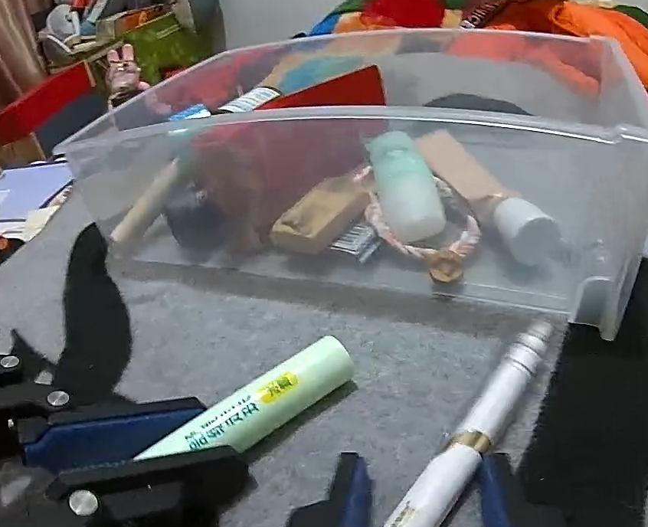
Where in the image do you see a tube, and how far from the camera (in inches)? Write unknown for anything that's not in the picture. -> 267,399, 5.2 in
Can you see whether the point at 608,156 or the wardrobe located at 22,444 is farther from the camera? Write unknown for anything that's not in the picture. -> unknown
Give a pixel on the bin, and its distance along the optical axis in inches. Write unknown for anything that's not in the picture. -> 620,212, 4.4 in
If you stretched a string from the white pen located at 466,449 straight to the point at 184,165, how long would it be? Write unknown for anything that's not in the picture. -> That's roughly 5.6 in.
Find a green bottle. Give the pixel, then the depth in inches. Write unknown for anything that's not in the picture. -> 404,189, 5.6 in
